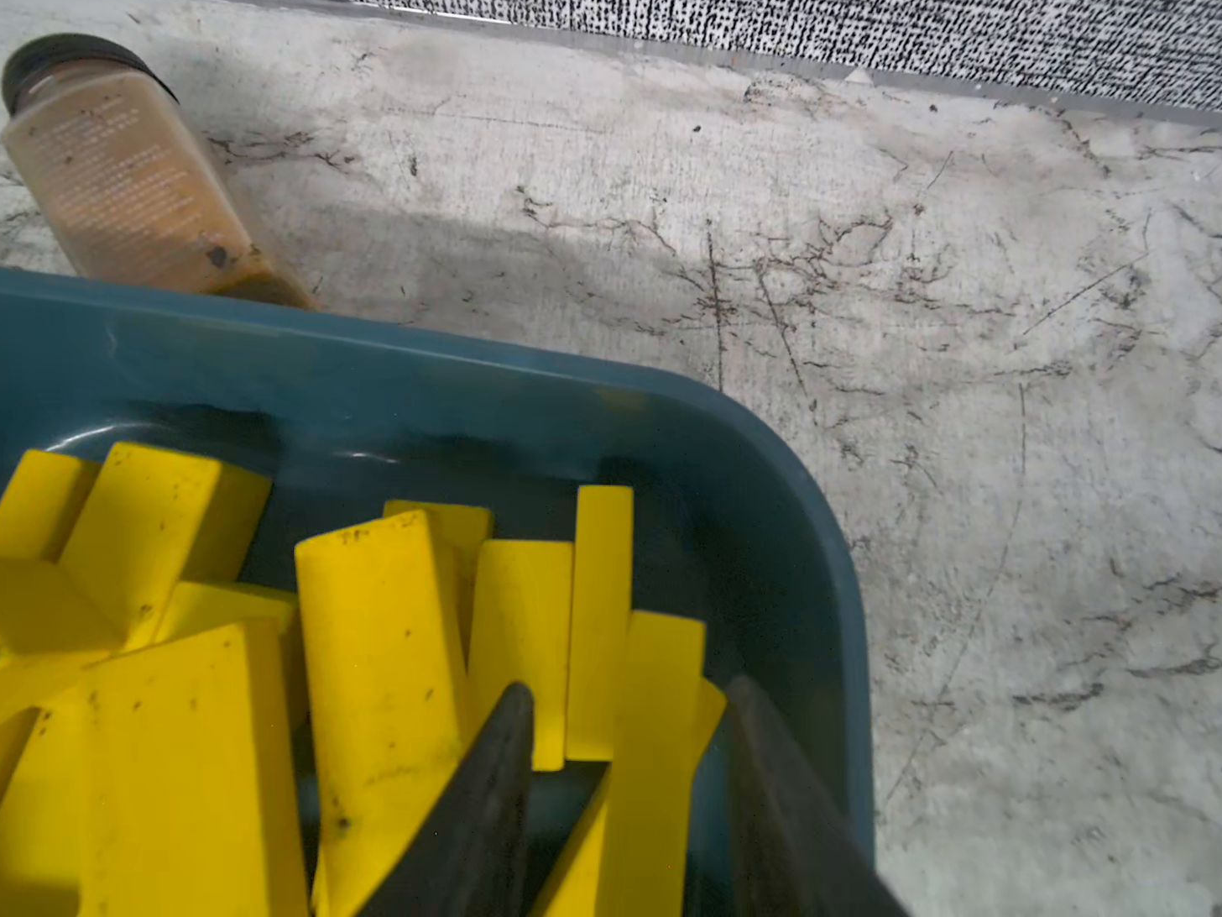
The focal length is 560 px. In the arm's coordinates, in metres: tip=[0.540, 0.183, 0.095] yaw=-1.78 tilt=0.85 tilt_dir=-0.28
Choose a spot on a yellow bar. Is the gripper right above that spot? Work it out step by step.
Yellow bar: pixel (599, 620)
Spot straight below the gripper: (620, 697)
Gap right in the image ≈ -0.005 m
Gap up in the image ≈ 0.016 m
Image right, in the arm's axes = (cos(yaw), sin(yaw)) = (cos(-1.78), sin(-1.78)) = (-0.208, -0.978)
Image up, in the arm's axes = (-sin(yaw), cos(yaw)) = (0.978, -0.208)
Move = gap right × image right + gap up × image up = -0.005 × (-0.208, -0.978) + 0.016 × (0.978, -0.208) = (0.017, 0.002) m
Target = tip + move = (0.540, 0.183) + (0.017, 0.002) = (0.557, 0.185) m
Length of the move = √(0.017² + 0.002²) = 0.017 m
Lined up (within 0.02 m)? 0.017 < 0.02, so yes
